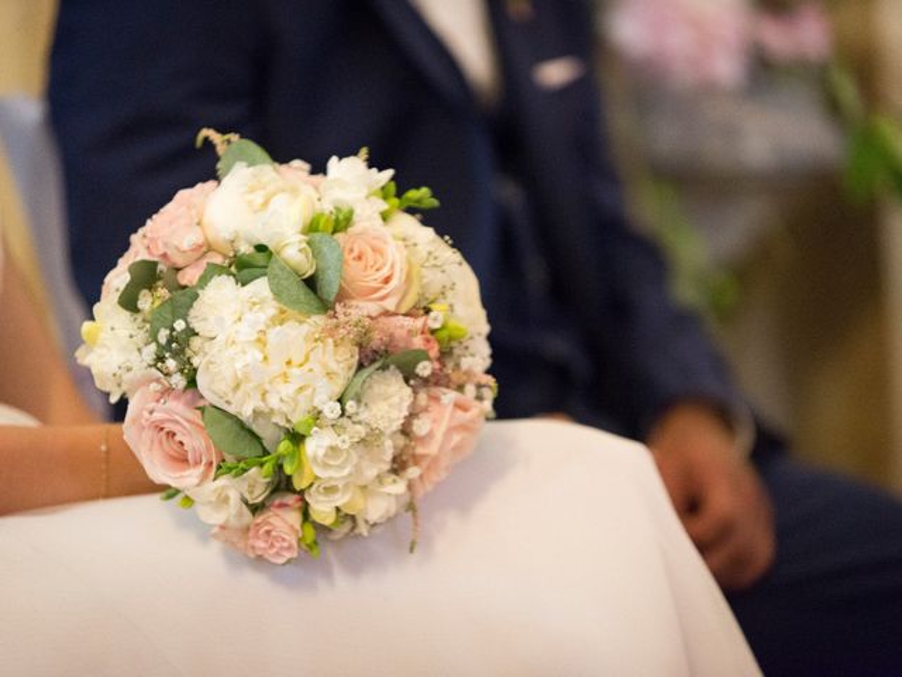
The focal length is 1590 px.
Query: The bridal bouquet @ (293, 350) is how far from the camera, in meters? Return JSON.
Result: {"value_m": 0.84}
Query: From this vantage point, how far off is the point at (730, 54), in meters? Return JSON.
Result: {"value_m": 1.84}
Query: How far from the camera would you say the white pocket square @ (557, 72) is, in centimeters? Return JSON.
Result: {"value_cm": 146}
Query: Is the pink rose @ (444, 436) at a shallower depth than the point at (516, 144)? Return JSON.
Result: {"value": true}
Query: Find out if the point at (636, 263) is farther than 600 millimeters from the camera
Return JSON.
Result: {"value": true}
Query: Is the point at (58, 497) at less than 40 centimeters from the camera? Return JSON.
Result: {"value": false}
